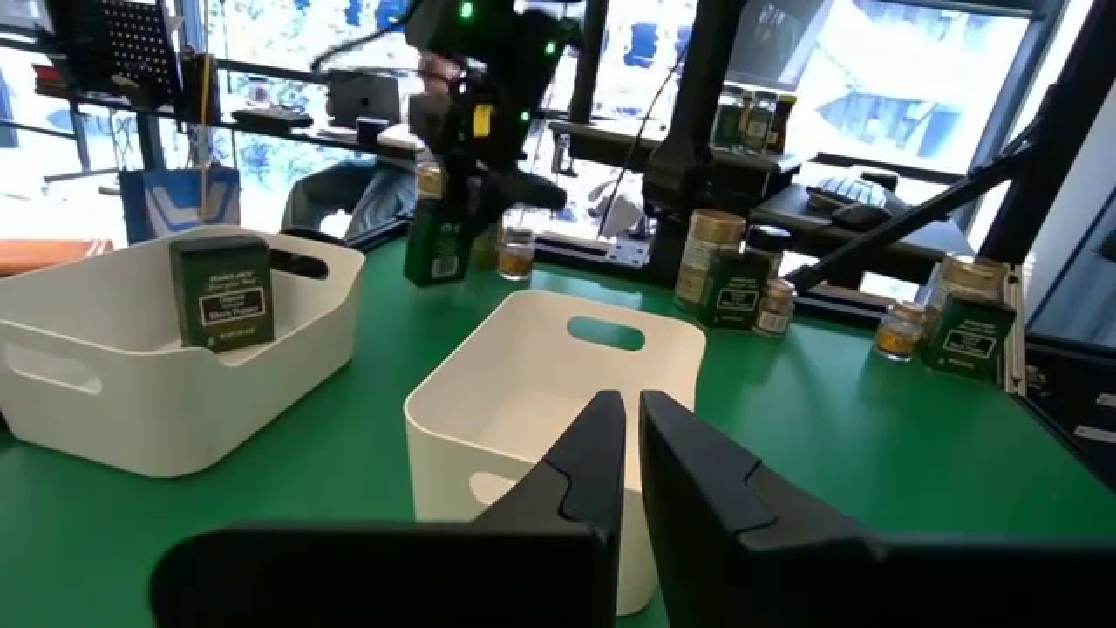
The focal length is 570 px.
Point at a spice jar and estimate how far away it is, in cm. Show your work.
Pixel: (900, 330)
Edge pixels: (888, 358), (913, 302)
Size in the image = √((913 − 888)² + (358 − 302)²) = 61 px
Actual size ≈ 6.5 cm
Depth = focal length × actual size ÷ size in the image = 570 × 6.5 ÷ 61 = 60.7 cm
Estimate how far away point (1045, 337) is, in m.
0.681
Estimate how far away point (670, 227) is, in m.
0.716
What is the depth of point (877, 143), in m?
2.911
